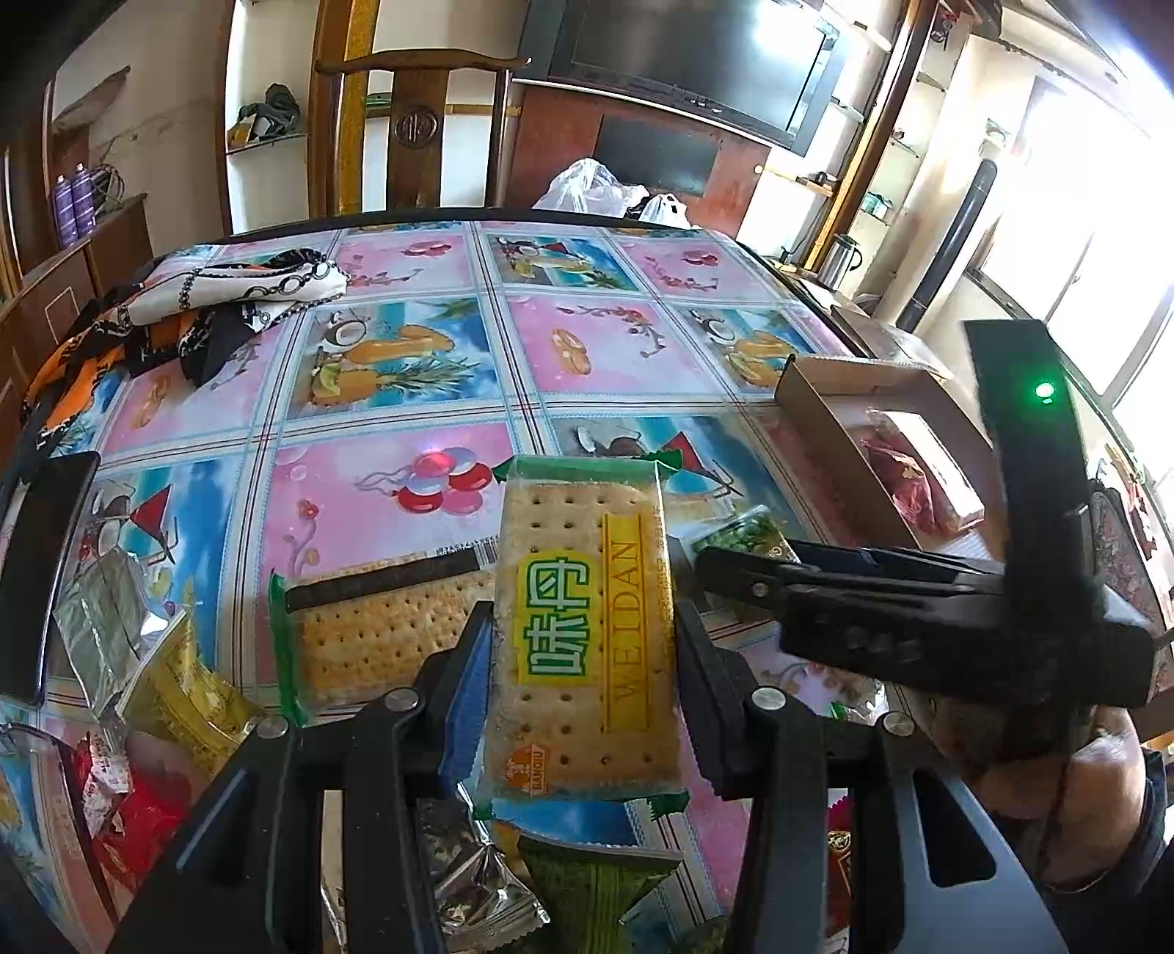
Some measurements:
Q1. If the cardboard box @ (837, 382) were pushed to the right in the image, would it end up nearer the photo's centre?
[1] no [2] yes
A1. 1

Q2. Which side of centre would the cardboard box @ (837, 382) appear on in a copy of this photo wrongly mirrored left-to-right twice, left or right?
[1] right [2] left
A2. 1

